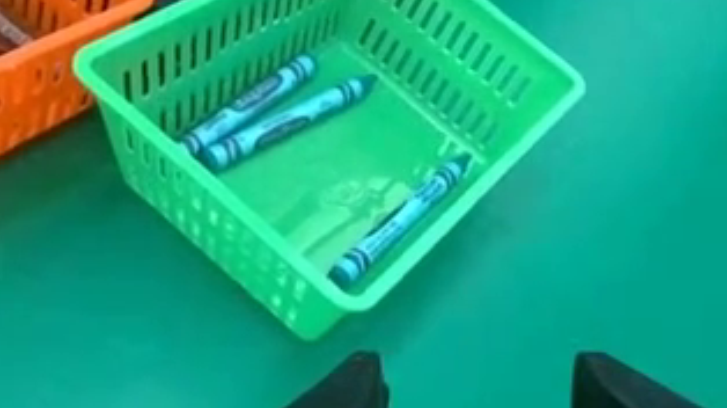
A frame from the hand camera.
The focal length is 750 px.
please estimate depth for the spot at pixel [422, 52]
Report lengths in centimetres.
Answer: 32.4 cm
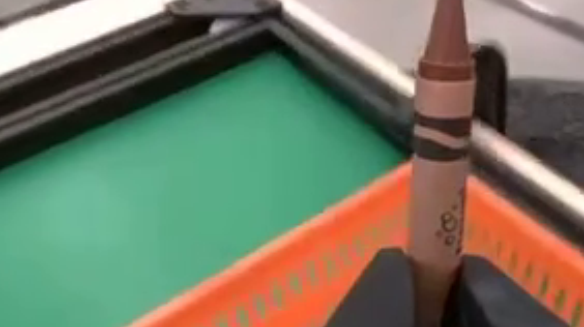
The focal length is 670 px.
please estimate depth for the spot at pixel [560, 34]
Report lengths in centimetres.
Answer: 187.8 cm
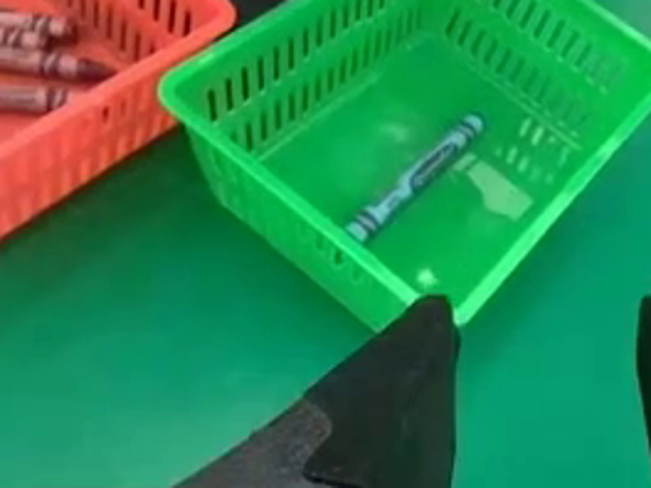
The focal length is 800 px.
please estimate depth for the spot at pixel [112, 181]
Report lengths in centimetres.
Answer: 28.9 cm
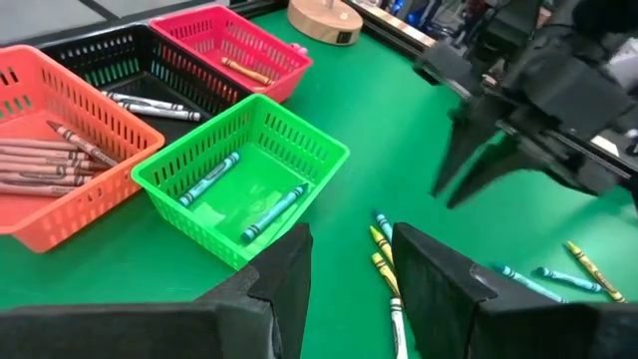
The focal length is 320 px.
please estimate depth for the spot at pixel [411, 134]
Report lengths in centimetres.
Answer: 46.7 cm
